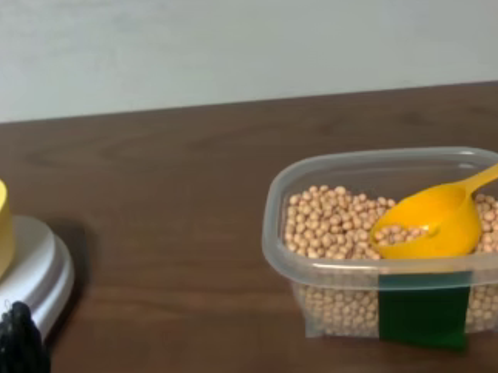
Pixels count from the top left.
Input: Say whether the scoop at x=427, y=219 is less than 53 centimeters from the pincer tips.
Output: Yep
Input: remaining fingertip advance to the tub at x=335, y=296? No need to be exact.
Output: Approximately 14 centimeters.
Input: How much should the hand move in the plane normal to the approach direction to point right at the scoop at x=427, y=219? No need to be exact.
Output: 9 centimeters to the right, 9 centimeters down.
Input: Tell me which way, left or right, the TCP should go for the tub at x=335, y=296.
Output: Right!
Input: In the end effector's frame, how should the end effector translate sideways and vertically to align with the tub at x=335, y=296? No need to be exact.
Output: 3 centimeters to the right, 11 centimeters down.
